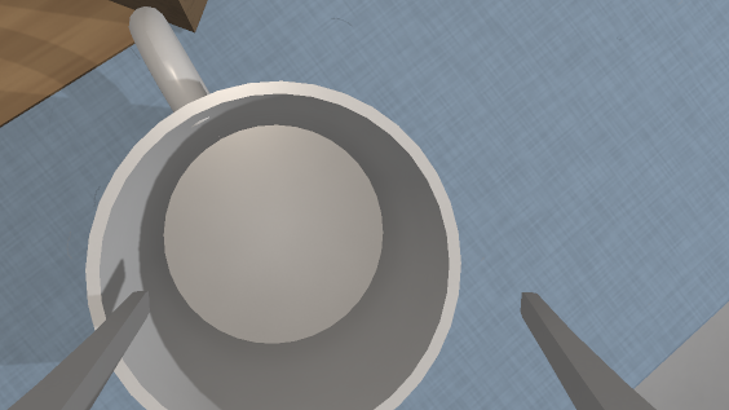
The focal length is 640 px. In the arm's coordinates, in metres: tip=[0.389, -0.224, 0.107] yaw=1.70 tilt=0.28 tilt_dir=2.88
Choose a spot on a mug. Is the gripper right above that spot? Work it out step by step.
Mug: pixel (272, 260)
Where the gripper would land: (305, 246)
Offset right in the picture ≈ -0.013 m
Offset up in the picture ≈ -0.005 m
Picture right, in the arm's axes = (cos(yaw), sin(yaw)) = (cos(1.70), sin(1.70)) = (-0.129, 0.992)
Picture up, in the arm's axes = (-sin(yaw), cos(yaw)) = (-0.992, -0.129)
Move = offset right * picture right + offset up * picture up = -0.013 * (-0.129, 0.992) + (-0.005) * (-0.992, -0.129) = (0.007, -0.012) m
Target = tip + move = (0.389, -0.224) + (0.007, -0.012) = (0.396, -0.236) m
Length of the move = sqrt(0.007^2 + (-0.012)^2) = 0.014 m
Lined up (within 0.02 m)? 0.014 < 0.02, so yes
